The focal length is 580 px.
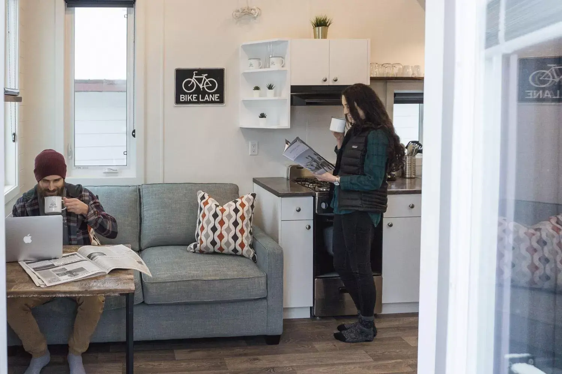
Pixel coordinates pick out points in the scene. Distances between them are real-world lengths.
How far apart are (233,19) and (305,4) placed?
553mm

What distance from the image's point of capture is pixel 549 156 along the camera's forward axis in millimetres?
833

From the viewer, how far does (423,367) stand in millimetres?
1018

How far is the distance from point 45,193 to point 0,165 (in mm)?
1966

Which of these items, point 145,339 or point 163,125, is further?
point 163,125

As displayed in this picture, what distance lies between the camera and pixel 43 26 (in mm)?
4027

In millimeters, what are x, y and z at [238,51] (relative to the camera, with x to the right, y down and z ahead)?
(-317, -1006, 4312)

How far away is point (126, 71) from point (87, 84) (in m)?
0.29

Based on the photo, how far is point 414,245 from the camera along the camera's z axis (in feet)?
12.8

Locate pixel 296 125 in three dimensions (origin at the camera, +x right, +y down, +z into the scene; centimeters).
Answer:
(12, -47, 444)

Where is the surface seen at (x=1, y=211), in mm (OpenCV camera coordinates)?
(-490, 42, 1023)

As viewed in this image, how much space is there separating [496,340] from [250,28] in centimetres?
373

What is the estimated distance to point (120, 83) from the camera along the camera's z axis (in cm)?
429

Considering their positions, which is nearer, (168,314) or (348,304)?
(168,314)

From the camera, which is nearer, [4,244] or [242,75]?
[4,244]

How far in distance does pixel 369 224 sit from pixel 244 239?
80 centimetres

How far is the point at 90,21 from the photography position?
4195mm

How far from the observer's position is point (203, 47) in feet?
14.0

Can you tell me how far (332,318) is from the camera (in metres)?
3.88

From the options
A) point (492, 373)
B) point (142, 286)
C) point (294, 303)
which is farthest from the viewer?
point (294, 303)

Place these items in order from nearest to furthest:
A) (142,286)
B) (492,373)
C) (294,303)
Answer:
(492,373) → (142,286) → (294,303)

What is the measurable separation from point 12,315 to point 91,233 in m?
0.54

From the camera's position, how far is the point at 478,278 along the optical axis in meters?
0.93
